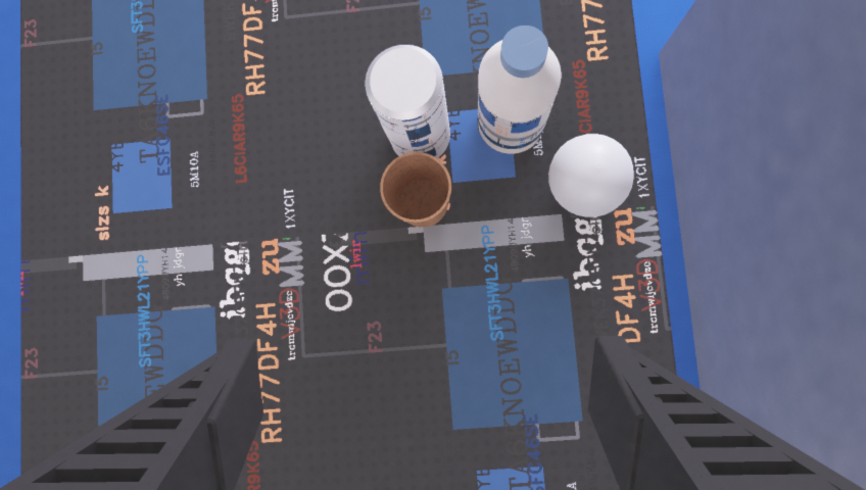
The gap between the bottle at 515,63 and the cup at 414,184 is 1.9 inches.
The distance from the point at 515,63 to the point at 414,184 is 6.9 inches.
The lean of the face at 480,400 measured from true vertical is 90 degrees.
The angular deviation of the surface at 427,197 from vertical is 90 degrees.
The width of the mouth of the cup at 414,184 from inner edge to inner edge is 2.0 inches.
